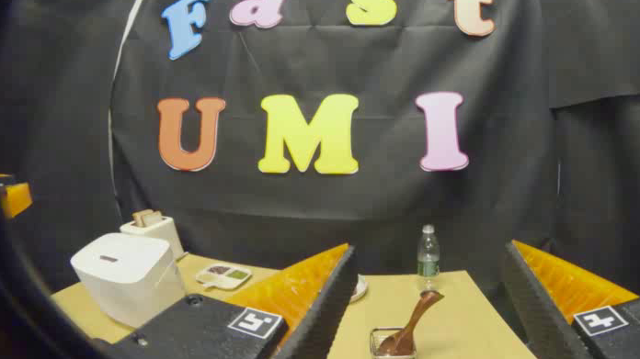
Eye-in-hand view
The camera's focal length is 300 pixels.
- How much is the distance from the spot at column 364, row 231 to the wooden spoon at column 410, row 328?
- A string stretched from the spot at column 364, row 231 to the wooden spoon at column 410, row 328 would measure 0.559 m.
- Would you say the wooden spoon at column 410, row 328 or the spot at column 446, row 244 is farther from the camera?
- Of the wooden spoon at column 410, row 328 and the spot at column 446, row 244, the one with the larger depth is the spot at column 446, row 244.
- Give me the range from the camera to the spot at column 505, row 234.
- Measured from the camera, the spot at column 505, row 234 is 0.900 m away.
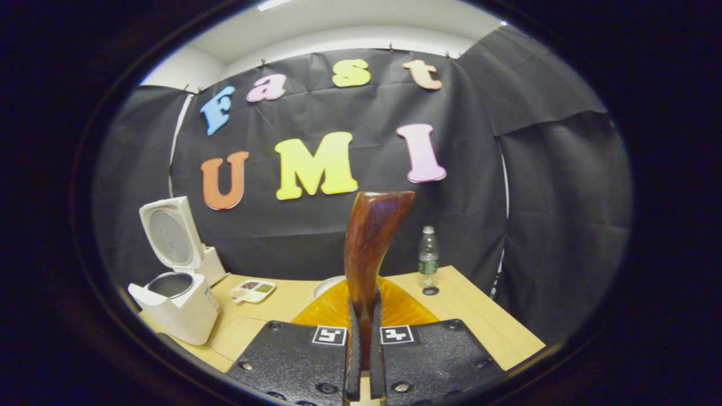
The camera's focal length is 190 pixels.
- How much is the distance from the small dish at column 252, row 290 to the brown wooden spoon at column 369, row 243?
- A string stretched from the small dish at column 252, row 290 to the brown wooden spoon at column 369, row 243 would measure 0.664 m.
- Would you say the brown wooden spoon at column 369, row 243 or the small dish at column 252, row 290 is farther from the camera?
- Of the brown wooden spoon at column 369, row 243 and the small dish at column 252, row 290, the one with the larger depth is the small dish.
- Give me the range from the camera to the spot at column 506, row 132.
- Measured from the camera, the spot at column 506, row 132 is 0.584 m away.
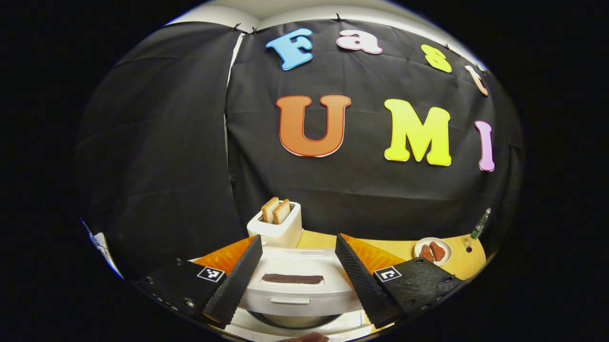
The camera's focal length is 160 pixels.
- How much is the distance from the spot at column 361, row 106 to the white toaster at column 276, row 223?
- A string stretched from the spot at column 361, row 106 to the white toaster at column 276, row 223 would measure 0.575 m.
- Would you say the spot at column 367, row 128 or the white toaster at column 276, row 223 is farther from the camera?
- Of the spot at column 367, row 128 and the white toaster at column 276, row 223, the one with the larger depth is the spot at column 367, row 128.
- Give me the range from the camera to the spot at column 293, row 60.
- Measured from the camera, the spot at column 293, row 60 is 0.525 m away.
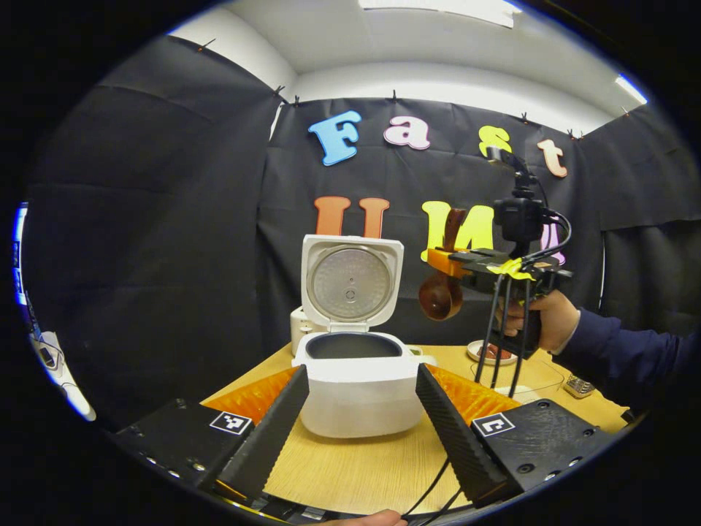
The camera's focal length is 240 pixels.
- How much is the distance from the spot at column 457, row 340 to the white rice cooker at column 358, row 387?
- A string stretched from the spot at column 457, row 340 to the white rice cooker at column 358, row 387 would measure 0.770 m.
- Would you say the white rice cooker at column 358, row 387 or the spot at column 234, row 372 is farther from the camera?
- Of the white rice cooker at column 358, row 387 and the spot at column 234, row 372, the one with the larger depth is the spot at column 234, row 372.
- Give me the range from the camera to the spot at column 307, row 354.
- Measured from the camera, the spot at column 307, row 354 is 0.388 m away.
